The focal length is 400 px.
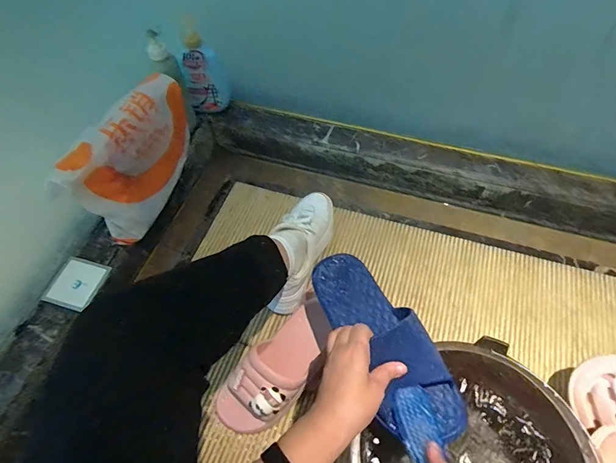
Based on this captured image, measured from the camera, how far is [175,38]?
0.74m

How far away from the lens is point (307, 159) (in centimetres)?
93.1

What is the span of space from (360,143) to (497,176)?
0.29 metres

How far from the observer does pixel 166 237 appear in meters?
0.87

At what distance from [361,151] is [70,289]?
0.63m

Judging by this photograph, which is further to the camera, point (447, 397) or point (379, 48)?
point (379, 48)

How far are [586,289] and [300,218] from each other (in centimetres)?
56.4

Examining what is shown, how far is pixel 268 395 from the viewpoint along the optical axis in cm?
58.7

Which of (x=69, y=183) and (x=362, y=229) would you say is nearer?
(x=69, y=183)

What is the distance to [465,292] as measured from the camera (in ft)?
2.51

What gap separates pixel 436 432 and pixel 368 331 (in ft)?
0.45

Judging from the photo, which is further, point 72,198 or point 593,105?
point 593,105

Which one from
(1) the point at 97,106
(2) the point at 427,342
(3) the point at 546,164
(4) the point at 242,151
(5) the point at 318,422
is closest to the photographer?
(5) the point at 318,422

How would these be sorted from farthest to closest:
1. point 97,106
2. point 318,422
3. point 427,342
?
point 97,106
point 427,342
point 318,422

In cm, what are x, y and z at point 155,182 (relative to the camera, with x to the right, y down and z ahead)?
(-28.4, -9.1, 74.0)

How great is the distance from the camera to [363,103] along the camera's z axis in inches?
38.13

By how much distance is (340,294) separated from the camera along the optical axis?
0.58 metres

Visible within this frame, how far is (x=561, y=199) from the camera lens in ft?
2.59

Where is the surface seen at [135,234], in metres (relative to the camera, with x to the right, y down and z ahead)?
(-0.328, 0.005, 0.756)

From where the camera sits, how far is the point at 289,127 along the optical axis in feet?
3.02

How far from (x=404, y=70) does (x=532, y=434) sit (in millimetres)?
711

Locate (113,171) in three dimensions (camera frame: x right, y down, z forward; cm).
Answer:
(-31.9, -9.8, 65.0)

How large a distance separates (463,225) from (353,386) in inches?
23.18
